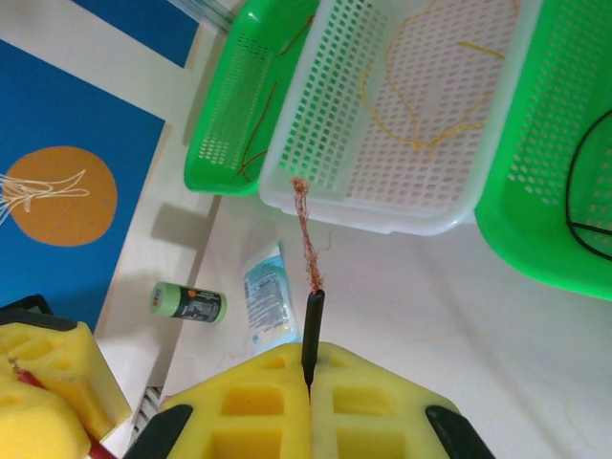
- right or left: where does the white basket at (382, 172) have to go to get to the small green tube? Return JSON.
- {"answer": "left"}
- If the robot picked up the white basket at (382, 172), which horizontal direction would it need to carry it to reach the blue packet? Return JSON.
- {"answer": "left"}
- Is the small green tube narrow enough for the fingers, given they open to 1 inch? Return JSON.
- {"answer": false}
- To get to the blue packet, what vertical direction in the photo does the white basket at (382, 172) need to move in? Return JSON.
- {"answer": "down"}
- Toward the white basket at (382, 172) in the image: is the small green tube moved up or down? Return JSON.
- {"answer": "up"}
